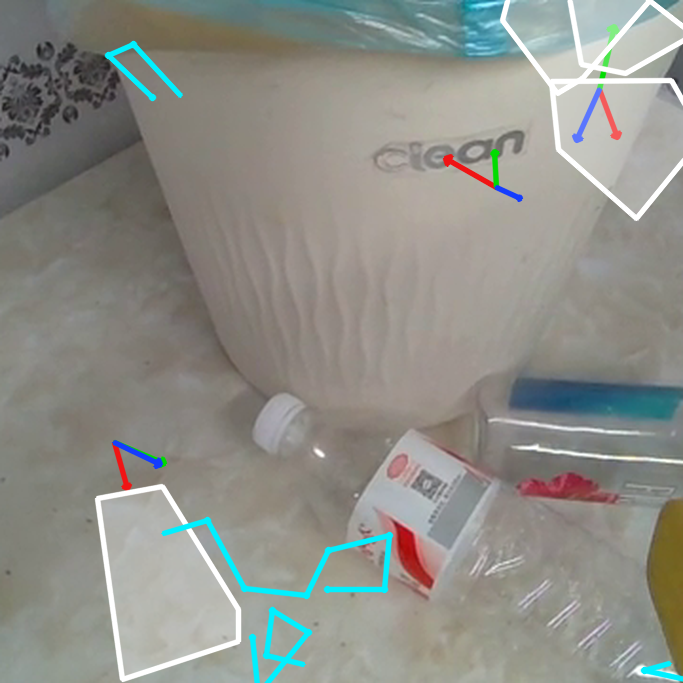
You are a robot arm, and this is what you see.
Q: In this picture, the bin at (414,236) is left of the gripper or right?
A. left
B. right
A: B. right
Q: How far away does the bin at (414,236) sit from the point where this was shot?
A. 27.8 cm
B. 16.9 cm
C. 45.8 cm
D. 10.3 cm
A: A. 27.8 cm
